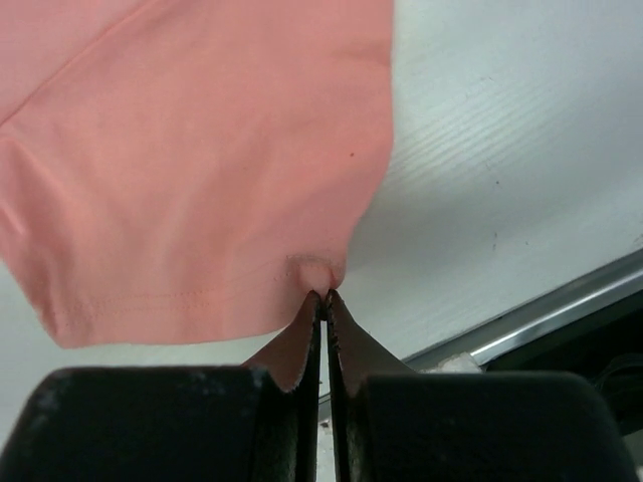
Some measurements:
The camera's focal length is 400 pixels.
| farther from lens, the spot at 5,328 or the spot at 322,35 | The spot at 5,328 |
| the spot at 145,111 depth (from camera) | 16.9 cm |
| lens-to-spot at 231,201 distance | 18.1 cm |
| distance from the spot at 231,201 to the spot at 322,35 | 8.0 cm |
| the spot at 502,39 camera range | 15.8 cm |
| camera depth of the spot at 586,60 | 16.0 cm |
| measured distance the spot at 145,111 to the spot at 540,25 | 16.7 cm |
